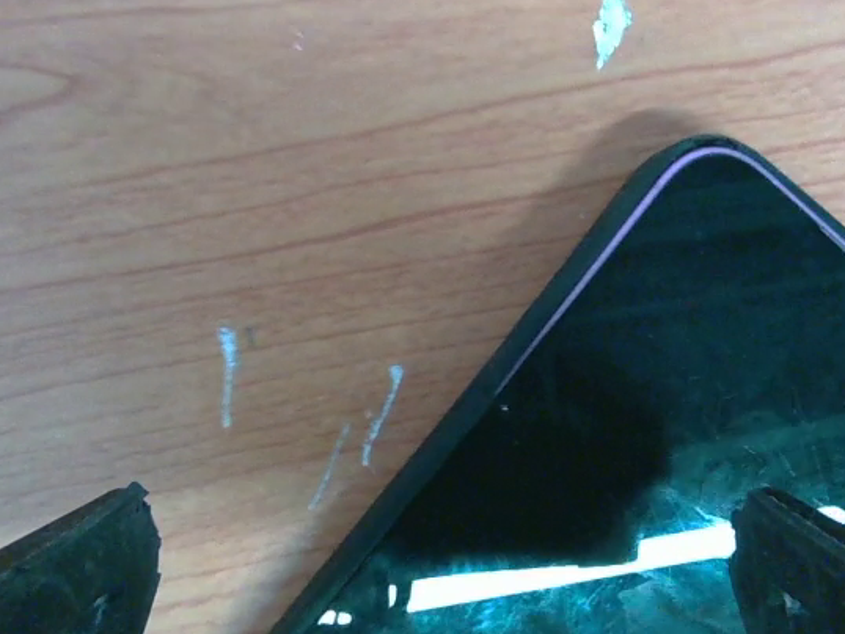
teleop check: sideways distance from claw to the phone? I'd say 5.0 cm to the right.
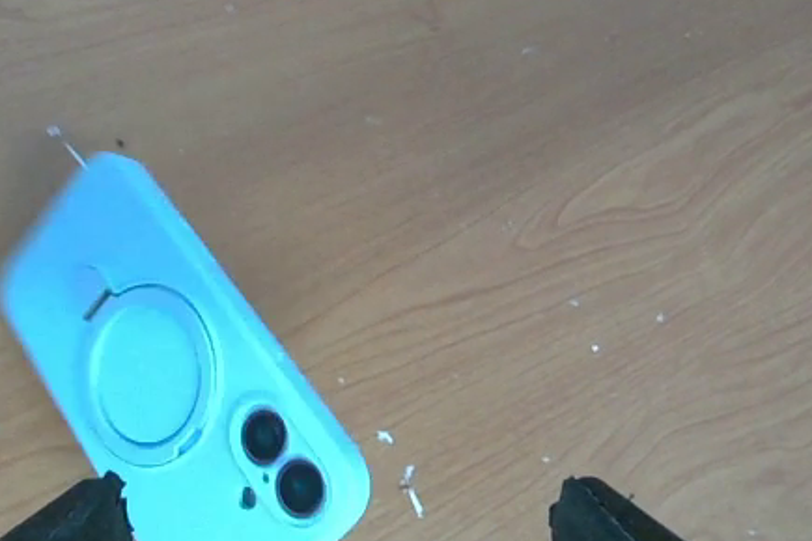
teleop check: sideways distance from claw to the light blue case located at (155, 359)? I'd say 5.6 cm to the left.
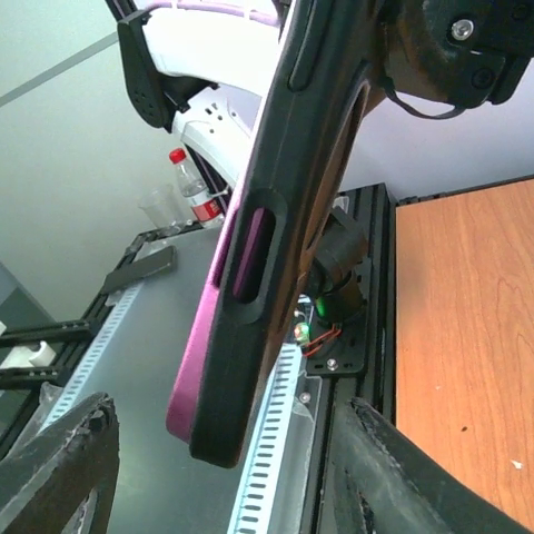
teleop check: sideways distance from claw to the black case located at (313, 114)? I'd say 1.5 cm to the right.
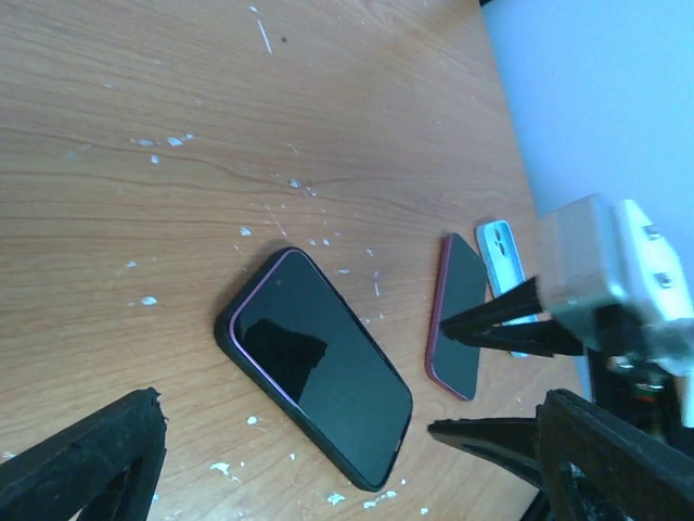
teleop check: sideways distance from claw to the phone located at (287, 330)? I'd say 3.3 cm to the left.
